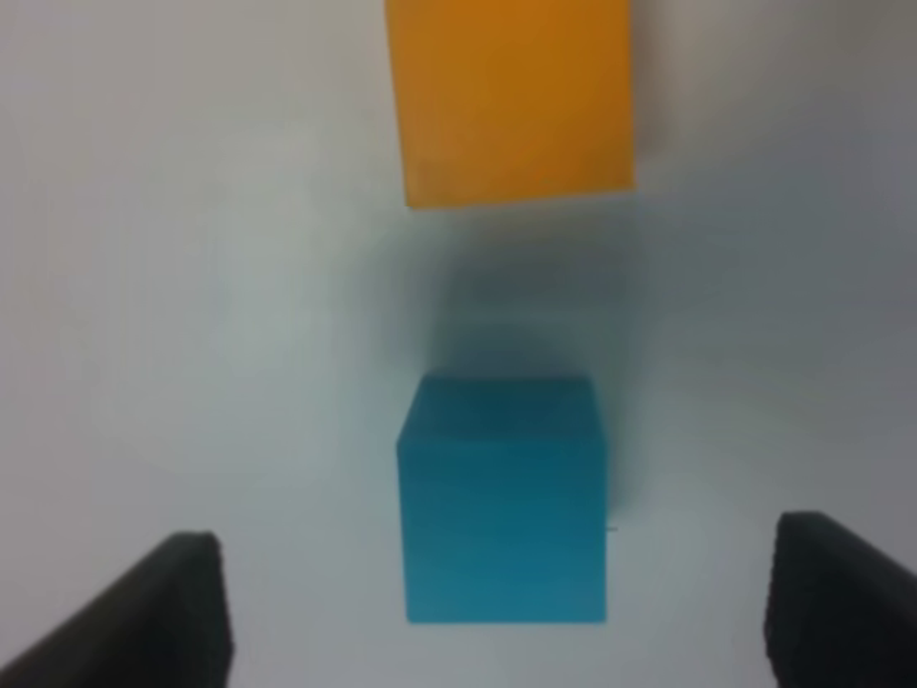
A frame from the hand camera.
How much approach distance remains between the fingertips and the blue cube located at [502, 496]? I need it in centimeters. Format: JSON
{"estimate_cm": 4.7}
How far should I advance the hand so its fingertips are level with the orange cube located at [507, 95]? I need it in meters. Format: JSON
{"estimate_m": 0.056}
